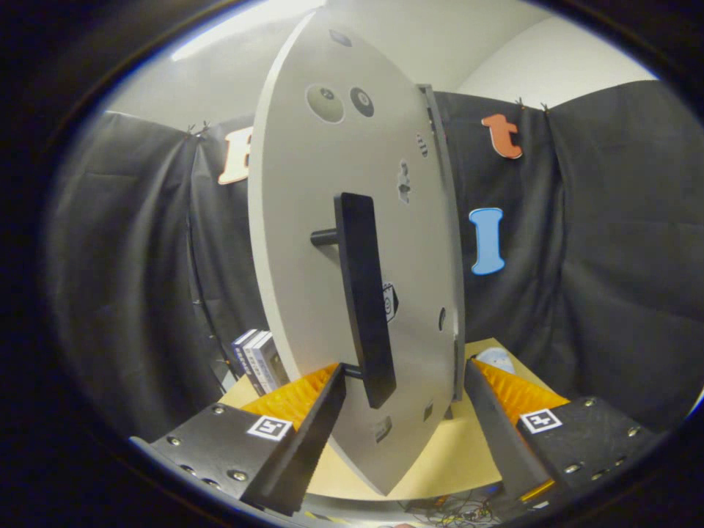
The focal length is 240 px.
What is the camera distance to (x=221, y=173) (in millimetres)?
849

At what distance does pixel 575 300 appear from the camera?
0.693 metres

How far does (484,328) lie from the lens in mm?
874

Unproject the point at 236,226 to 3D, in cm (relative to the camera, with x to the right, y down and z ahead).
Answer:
(-47.2, -17.3, 88.1)

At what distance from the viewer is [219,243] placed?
89.1cm

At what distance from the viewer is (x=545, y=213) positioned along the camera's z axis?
73.3cm

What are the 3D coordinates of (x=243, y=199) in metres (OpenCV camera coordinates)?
(-0.443, -0.292, 0.863)

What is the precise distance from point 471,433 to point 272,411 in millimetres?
601

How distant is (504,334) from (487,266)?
1.261ft

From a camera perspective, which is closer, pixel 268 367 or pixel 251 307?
pixel 268 367

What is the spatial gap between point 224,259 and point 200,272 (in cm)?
14.3

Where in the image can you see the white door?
(296, 242)

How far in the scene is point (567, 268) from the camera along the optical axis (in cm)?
73.3

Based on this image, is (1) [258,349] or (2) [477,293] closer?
(1) [258,349]

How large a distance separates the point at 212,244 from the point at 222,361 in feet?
1.953

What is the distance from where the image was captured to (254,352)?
65.2 centimetres

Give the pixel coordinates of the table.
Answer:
(454, 455)

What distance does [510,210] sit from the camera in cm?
78.0

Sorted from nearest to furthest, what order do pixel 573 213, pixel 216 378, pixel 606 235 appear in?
pixel 606 235 → pixel 573 213 → pixel 216 378
